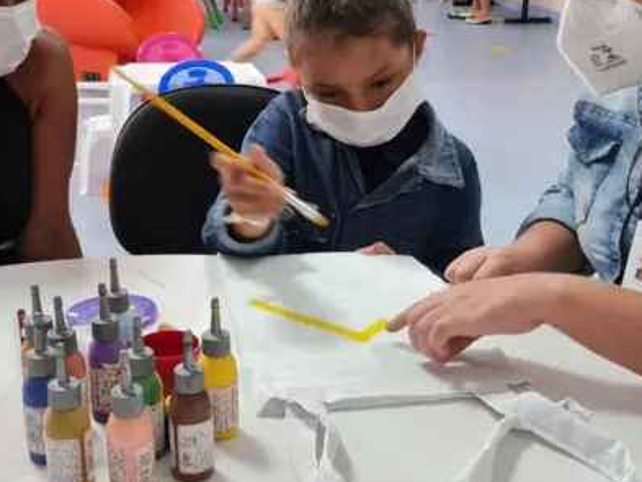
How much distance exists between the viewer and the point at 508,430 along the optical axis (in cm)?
77

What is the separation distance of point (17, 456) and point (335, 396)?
0.28 meters

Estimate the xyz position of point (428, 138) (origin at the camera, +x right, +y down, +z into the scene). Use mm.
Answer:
(170, -162, 1388)

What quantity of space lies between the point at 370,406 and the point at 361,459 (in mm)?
84

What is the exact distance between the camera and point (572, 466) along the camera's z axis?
73cm

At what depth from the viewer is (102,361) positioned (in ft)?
2.47

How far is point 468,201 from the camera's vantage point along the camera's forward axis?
55.1 inches

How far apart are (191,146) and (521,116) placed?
3.09 m

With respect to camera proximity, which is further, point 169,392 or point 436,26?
point 436,26

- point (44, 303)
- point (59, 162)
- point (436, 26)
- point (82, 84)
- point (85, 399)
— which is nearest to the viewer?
point (85, 399)

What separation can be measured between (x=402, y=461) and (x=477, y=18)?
7058 mm

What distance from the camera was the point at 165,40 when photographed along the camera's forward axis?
3411 millimetres

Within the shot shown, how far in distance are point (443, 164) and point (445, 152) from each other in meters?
0.02

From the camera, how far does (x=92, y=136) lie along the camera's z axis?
2944 millimetres

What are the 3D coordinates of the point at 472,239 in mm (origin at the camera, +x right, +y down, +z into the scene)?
(246, -3, 1428)

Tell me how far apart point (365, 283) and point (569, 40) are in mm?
375

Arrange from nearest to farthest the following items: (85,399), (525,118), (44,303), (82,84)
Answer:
1. (85,399)
2. (44,303)
3. (82,84)
4. (525,118)

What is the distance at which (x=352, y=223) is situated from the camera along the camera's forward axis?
1.38 meters

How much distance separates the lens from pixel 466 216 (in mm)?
1407

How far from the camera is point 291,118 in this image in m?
1.39

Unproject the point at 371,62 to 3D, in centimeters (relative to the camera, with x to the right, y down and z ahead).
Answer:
(7, -26, 128)

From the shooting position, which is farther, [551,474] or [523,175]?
[523,175]

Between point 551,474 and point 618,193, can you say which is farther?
point 618,193
